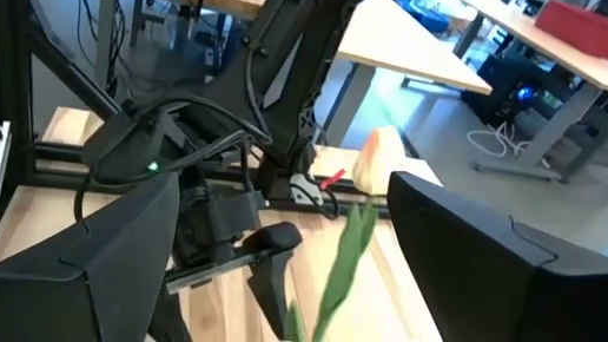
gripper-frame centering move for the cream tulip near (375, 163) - 7 cm right, then 6 cm down.
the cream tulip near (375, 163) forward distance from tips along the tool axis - 13 cm.
